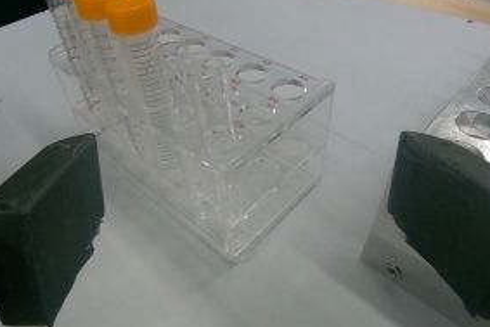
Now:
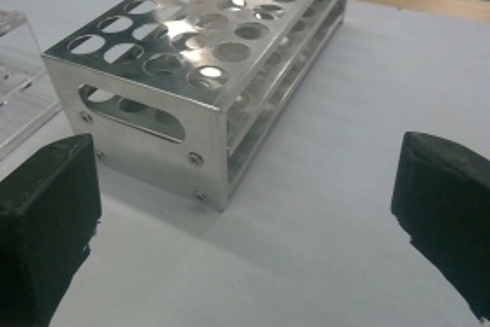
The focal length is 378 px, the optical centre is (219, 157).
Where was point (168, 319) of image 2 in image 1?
out of view
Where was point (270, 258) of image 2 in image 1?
out of view
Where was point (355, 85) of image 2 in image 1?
out of view
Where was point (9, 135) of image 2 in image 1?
[274, 215]
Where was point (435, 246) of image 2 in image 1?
on the gripper
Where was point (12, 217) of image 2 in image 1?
on the gripper
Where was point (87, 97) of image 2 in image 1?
hidden
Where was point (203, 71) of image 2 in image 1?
out of view
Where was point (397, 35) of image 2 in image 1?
out of view
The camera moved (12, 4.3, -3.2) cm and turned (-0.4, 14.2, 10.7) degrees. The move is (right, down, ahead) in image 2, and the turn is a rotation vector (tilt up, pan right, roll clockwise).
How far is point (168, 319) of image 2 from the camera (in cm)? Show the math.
Same point in image 1: out of view, so can't triangulate
Estimated depth ≈ 16.8 cm
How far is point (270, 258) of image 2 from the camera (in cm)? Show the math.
Same point in image 1: out of view, so can't triangulate
Estimated depth ≈ 18.7 cm
